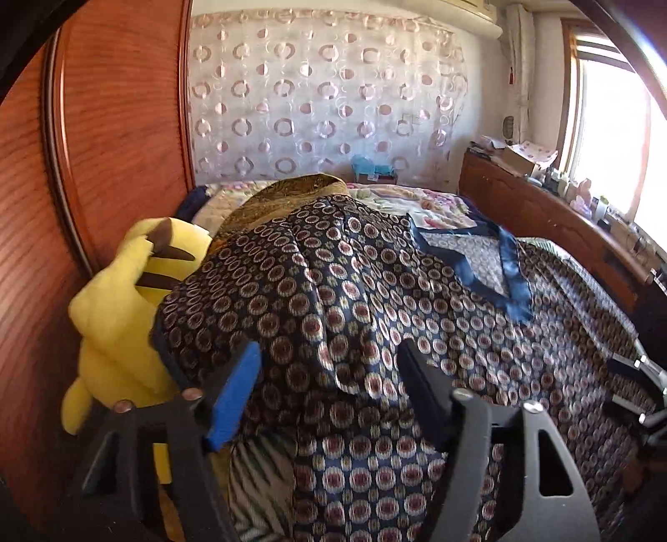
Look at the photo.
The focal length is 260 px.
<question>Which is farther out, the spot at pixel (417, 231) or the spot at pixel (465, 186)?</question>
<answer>spot at pixel (465, 186)</answer>
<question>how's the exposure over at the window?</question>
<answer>Overexposed, blown out to white</answer>
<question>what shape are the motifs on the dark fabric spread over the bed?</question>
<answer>They're round, like small circles or ovals.</answer>
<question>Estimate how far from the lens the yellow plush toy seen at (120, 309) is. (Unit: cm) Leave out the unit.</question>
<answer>25.0</answer>
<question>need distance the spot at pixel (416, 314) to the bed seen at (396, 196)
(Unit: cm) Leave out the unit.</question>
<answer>116.3</answer>
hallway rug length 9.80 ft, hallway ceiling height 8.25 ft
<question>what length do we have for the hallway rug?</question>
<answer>The hallway rug is 9.80 ft long.</answer>
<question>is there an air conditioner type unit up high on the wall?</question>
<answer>Yes, partly in view</answer>
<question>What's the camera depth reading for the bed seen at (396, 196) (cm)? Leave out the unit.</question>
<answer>126.0</answer>
